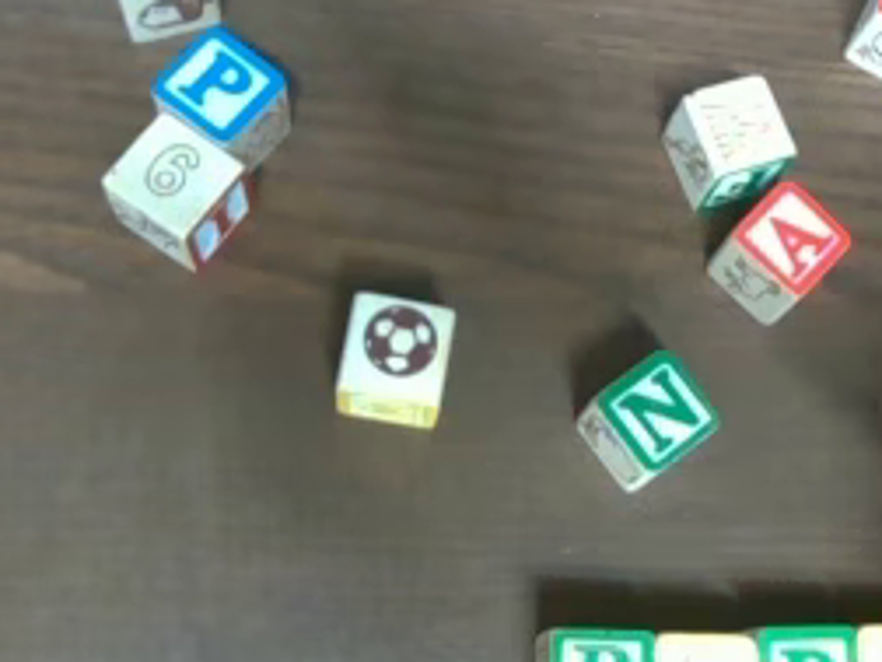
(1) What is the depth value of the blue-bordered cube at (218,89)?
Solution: 33.9 cm
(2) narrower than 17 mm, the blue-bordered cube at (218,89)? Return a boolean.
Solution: false
